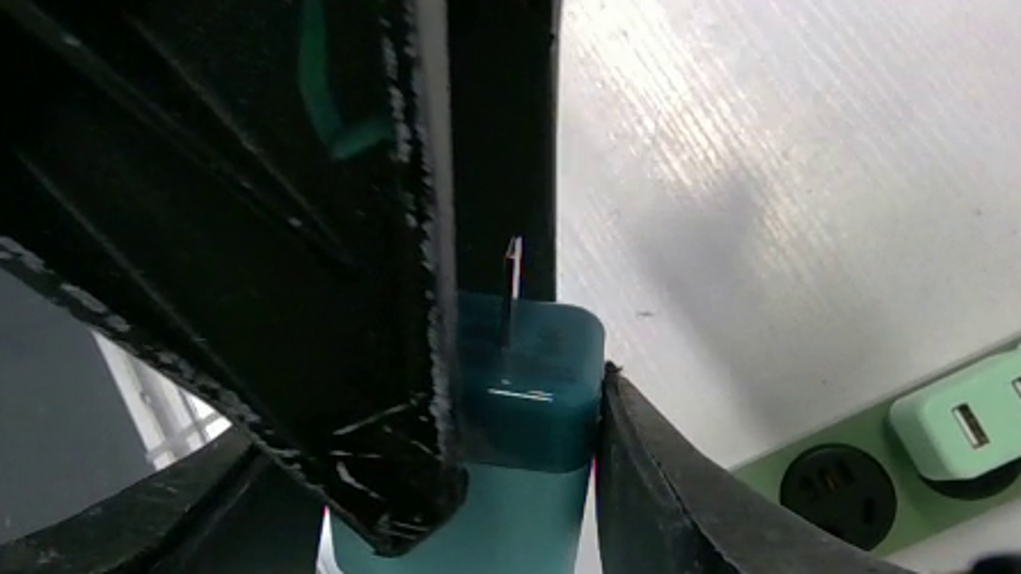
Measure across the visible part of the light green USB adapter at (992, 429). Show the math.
True span ≈ 2.8 cm
Opposite edges: (964, 368), (1009, 464)
Span in pixels = √((1009 - 964)² + (464 - 368)²) = 106 px
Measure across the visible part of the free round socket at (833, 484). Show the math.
True span ≈ 3.6 cm
Opposite edges: (793, 461), (894, 519)
Span in pixels = √((894 - 793)² + (519 - 461)²) = 116 px
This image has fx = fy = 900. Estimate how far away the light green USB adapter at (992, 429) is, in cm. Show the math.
Distance = focal length · true span / span in pixels = 900 · 2.8 / 106 = 23.8 cm
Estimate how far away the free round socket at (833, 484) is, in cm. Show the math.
Distance = focal length · true span / span in pixels = 900 · 3.6 / 116 = 27.9 cm
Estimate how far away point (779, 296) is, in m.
0.341
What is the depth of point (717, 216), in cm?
35.1
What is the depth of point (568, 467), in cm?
12.6
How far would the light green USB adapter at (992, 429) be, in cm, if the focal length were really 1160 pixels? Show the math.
Distance = focal length · true span / span in pixels = 1160 · 2.8 / 106 = 30.6 cm
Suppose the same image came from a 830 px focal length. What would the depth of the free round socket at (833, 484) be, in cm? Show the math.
Distance = focal length · true span / span in pixels = 830 · 3.6 / 116 = 25.8 cm
